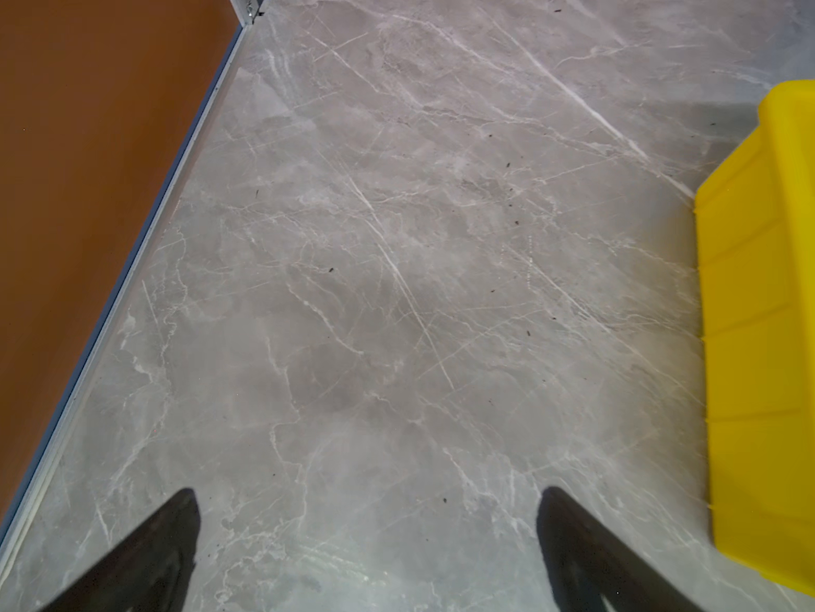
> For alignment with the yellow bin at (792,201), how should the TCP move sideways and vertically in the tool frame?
right 203 mm and up 55 mm
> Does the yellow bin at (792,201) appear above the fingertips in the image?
yes
